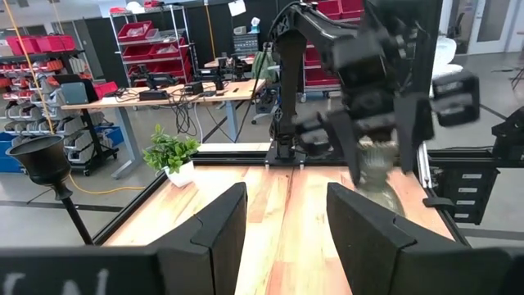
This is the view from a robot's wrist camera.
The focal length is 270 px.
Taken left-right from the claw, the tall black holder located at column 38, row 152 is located 16 cm to the left.
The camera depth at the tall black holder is 18 cm.
